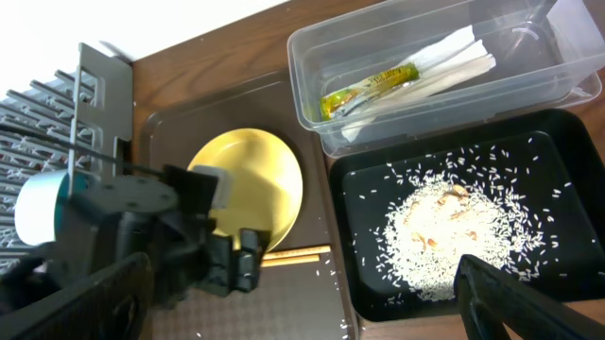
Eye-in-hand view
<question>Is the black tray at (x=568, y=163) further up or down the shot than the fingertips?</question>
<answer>up</answer>
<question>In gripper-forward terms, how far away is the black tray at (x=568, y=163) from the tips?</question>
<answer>23.7 centimetres</answer>
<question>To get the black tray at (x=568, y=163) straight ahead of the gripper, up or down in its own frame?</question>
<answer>down</answer>
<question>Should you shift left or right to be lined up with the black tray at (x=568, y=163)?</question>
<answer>right</answer>
